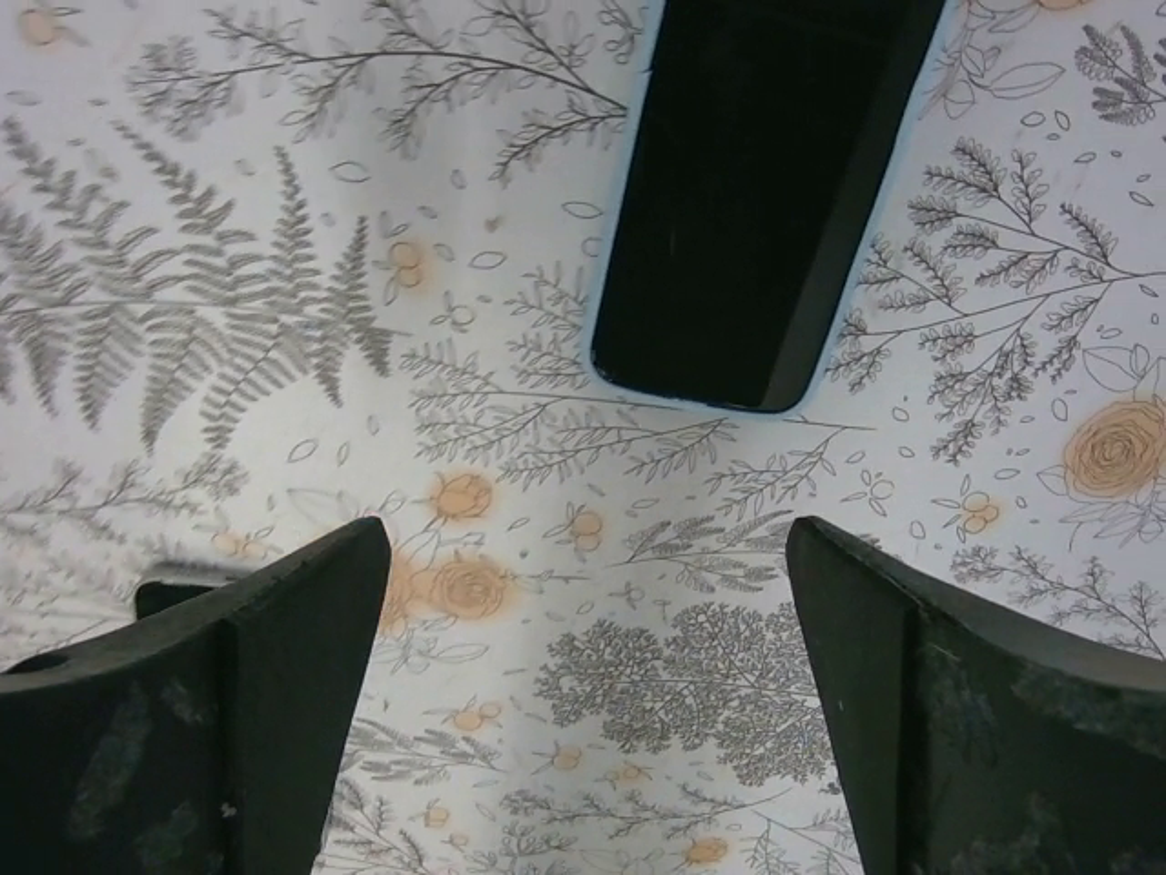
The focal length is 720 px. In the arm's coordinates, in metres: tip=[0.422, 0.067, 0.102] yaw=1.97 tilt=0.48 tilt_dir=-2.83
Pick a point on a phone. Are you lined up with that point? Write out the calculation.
Phone: pixel (775, 101)
Where the gripper would land: (572, 397)
Offset right in the picture ≈ 0.056 m
Offset up in the picture ≈ 0.087 m
Picture right, in the arm's axes = (cos(yaw), sin(yaw)) = (cos(1.97), sin(1.97)) = (-0.389, 0.921)
Picture up, in the arm's axes = (-sin(yaw), cos(yaw)) = (-0.921, -0.389)
Move = offset right × picture right + offset up × picture up = 0.056 × (-0.389, 0.921) + 0.087 × (-0.921, -0.389) = (-0.102, 0.018) m
New position = tip + move = (0.422, 0.067) + (-0.102, 0.018) = (0.320, 0.085) m
Length of the move = √((-0.102)² + 0.018²) = 0.104 m
Lined up (within 0.02 m)? 0.104 ≥ 0.02, so no
